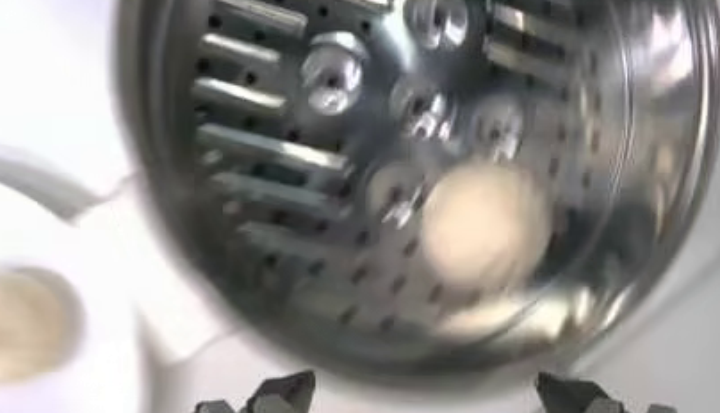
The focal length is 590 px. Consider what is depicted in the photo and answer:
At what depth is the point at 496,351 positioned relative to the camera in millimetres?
293

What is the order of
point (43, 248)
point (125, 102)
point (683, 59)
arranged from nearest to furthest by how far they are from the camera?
point (125, 102), point (683, 59), point (43, 248)

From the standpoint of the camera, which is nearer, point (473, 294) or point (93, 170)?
point (473, 294)

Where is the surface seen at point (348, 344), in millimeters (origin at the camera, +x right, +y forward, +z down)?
(-6, 309, 74)

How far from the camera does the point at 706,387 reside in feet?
1.815

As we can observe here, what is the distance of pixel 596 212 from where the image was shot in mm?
341

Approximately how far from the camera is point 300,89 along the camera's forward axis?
1.068ft

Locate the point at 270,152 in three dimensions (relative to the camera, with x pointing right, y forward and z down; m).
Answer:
(-0.048, 0.325, -0.029)

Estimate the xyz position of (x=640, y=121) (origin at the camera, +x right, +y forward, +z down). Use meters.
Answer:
(0.169, 0.343, -0.051)

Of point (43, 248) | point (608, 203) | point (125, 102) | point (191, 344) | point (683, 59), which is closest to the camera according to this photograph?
point (125, 102)

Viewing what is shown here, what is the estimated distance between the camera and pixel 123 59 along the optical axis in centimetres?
24.7

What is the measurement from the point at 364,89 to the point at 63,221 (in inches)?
10.11

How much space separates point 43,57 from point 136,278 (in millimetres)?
254

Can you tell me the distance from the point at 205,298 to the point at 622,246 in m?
0.215

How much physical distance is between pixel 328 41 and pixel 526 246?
0.505 feet

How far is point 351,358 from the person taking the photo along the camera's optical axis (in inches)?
11.15

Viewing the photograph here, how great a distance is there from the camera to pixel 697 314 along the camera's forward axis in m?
0.543

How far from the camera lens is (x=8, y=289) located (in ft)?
1.381

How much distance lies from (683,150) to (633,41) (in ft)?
0.283

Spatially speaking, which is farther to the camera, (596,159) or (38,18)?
(38,18)

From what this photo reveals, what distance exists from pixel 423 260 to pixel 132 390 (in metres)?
0.245

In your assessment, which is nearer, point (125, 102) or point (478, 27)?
point (125, 102)

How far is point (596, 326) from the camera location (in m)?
0.283
